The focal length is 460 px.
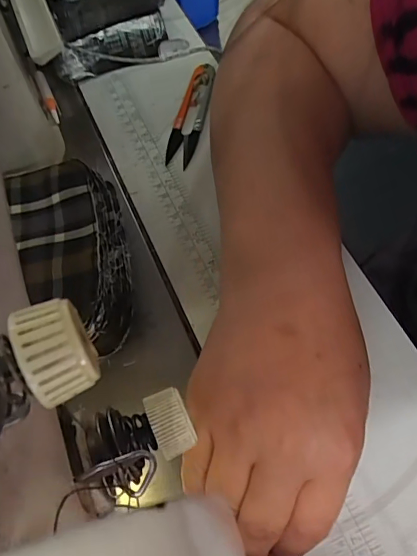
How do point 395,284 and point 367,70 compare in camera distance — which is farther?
point 395,284

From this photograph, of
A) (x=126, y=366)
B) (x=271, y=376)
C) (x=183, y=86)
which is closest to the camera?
(x=271, y=376)

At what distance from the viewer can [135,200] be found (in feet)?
1.109

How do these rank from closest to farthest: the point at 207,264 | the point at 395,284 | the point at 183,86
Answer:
1. the point at 207,264
2. the point at 183,86
3. the point at 395,284

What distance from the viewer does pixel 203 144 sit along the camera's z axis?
0.354 metres

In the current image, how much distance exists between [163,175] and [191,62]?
127mm

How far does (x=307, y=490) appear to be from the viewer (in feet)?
0.621

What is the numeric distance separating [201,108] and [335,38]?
0.116 meters

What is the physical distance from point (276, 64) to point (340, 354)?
192 mm

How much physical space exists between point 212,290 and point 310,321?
0.363ft

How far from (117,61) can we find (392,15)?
0.230m

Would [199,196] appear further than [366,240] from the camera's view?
No

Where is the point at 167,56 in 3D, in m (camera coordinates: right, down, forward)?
(-0.035, -0.191, 0.393)

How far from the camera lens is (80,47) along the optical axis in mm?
375

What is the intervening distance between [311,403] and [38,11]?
31.8cm

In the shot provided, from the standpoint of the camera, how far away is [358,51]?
31.8 cm

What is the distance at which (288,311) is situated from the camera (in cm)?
20.5

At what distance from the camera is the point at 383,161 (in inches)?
16.38

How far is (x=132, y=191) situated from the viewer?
1.118ft

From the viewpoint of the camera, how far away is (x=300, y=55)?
0.299m

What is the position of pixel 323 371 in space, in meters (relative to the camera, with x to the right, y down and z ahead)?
(0.048, 0.039, 0.192)

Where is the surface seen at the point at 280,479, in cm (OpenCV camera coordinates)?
(2.9, 8.2, 18.9)

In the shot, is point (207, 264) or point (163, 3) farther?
point (163, 3)
